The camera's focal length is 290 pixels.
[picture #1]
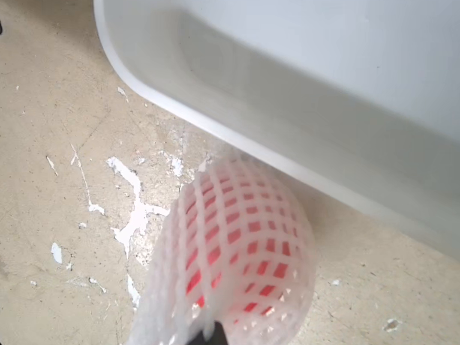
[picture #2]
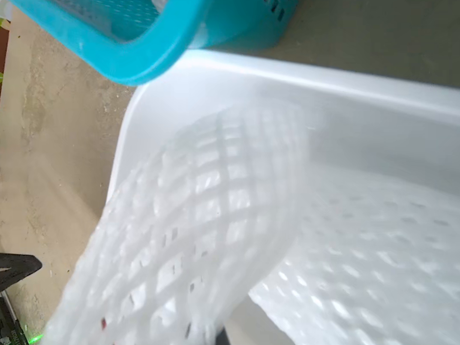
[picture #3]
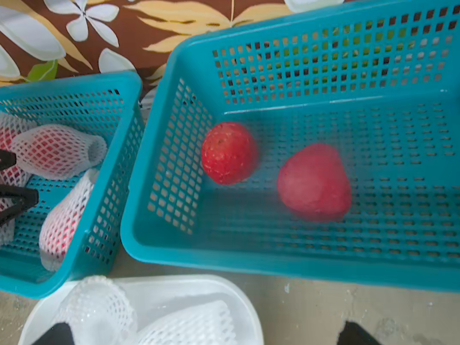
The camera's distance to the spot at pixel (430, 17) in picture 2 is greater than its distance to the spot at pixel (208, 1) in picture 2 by 5.7 centimetres.
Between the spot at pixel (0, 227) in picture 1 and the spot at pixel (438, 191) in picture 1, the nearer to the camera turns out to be the spot at pixel (438, 191) in picture 1.
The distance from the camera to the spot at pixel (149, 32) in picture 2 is 8.7 centimetres.
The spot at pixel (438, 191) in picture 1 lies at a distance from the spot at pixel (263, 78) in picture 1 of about 11.3 centimetres.
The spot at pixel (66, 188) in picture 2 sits 33.2 centimetres from the camera.
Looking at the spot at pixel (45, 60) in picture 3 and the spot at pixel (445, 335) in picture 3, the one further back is the spot at pixel (45, 60) in picture 3.
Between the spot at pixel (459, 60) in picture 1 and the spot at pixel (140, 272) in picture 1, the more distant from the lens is the spot at pixel (140, 272) in picture 1.
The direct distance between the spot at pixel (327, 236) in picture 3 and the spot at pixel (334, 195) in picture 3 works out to 6.3 centimetres.
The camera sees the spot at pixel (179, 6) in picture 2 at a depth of 8.0 centimetres.
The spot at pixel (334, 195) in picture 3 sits 26.6 centimetres from the camera.
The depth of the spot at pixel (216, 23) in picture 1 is 18.6 centimetres.
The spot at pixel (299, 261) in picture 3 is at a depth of 20.6 centimetres.
